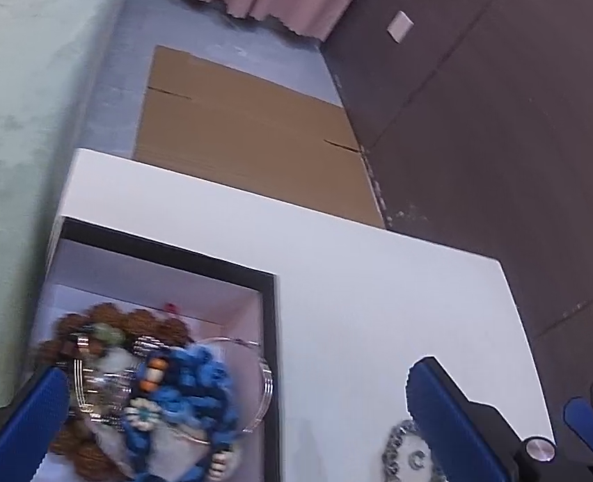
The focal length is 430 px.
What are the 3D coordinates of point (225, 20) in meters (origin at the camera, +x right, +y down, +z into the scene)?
(-0.248, -0.845, 1.469)

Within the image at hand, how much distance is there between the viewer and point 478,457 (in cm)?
7.5

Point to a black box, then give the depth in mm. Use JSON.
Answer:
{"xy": [272, 390], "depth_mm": 173}

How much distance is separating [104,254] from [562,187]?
0.820 metres

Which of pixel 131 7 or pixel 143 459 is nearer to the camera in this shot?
pixel 143 459

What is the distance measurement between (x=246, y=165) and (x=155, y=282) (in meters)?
0.870

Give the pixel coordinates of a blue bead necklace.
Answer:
(198, 418)

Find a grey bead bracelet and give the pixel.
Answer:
[406,474]

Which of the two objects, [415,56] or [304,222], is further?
[415,56]

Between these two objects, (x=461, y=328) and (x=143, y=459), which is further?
(x=461, y=328)

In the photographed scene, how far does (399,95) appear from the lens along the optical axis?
1210 mm

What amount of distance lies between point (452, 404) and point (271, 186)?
3.186 feet

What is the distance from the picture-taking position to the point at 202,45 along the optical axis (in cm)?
128.9

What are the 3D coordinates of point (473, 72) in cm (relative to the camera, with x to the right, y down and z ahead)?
(45.8, -41.7, 95.7)

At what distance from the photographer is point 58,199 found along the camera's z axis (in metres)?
0.264

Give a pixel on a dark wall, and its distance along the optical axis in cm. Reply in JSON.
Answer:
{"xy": [587, 77], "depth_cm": 66.9}

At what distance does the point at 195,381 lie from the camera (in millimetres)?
175

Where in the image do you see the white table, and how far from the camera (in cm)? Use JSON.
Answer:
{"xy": [365, 293], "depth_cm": 32.3}

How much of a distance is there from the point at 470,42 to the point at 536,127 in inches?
13.17

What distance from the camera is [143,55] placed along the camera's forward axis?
1.108 m

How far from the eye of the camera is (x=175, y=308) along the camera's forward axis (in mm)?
219

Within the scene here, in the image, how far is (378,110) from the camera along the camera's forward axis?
1.288 metres
